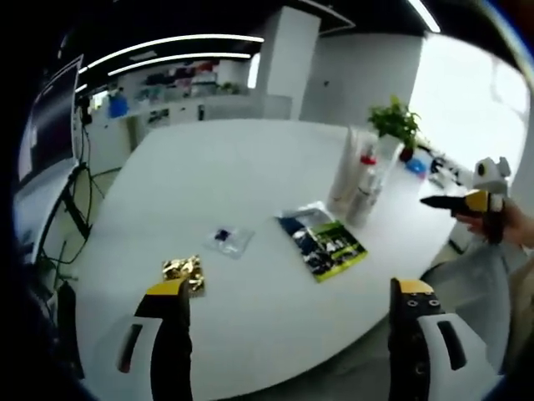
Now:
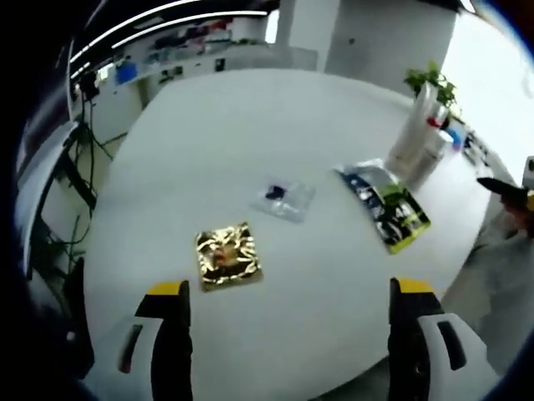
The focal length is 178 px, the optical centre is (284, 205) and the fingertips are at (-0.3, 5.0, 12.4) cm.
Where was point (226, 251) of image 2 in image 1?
[183, 275]
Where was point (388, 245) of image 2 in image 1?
[315, 275]
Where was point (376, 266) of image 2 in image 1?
[301, 291]
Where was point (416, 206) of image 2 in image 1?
[352, 239]
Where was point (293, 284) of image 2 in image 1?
[227, 301]
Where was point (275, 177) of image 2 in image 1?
[224, 223]
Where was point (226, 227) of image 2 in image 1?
[184, 258]
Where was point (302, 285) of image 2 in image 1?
[234, 302]
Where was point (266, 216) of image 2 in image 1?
[213, 253]
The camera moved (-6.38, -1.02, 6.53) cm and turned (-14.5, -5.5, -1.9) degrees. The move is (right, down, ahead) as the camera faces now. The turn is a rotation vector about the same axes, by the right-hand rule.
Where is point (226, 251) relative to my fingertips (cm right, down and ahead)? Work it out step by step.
Same point in image 1: (183, 275)
Lens distortion: too large to triangulate
Depth ≈ 17.1 cm
Right of the camera ≈ -5.8 cm
Down from the camera ≈ 4.7 cm
Offset = (right, down, depth) - fingertips = (-5.8, 4.7, 17.1) - (-0.3, 5.0, 12.4) = (-5.5, -0.3, 4.7) cm
If I closed now, would that point be between the fingertips? no
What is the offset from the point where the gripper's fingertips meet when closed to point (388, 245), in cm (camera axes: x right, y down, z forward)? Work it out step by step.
Same point in image 1: (315, 275)
Lens distortion: too large to triangulate
Depth ≈ 19.3 cm
Right of the camera ≈ 13.2 cm
Down from the camera ≈ 5.0 cm
Offset = (right, down, depth) - fingertips = (13.2, 5.0, 19.3) - (-0.3, 5.0, 12.4) = (13.5, 0.0, 6.9) cm
If I closed now, would that point be between the fingertips? no
